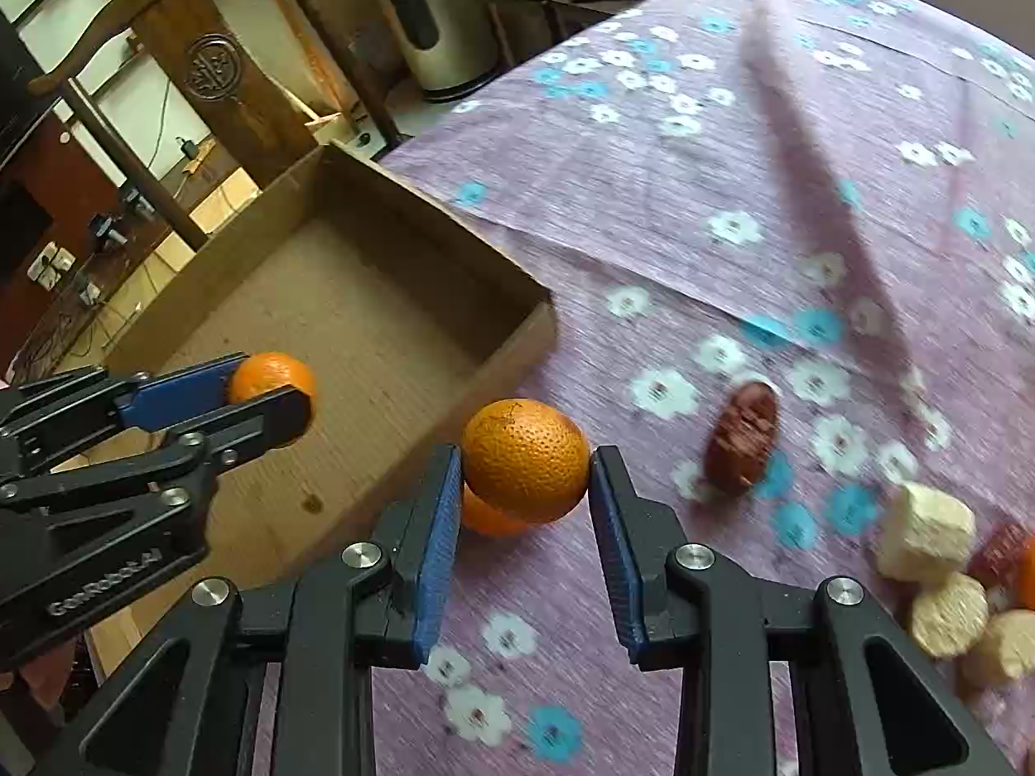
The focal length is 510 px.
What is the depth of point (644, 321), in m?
0.228
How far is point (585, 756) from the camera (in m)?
0.134
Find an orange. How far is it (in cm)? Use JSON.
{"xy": [526, 455], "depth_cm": 11.2}
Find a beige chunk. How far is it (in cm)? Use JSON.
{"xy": [926, 545], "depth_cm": 11.5}
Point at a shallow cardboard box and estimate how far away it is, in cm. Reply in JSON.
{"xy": [342, 268], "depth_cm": 28.6}
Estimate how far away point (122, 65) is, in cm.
122.0
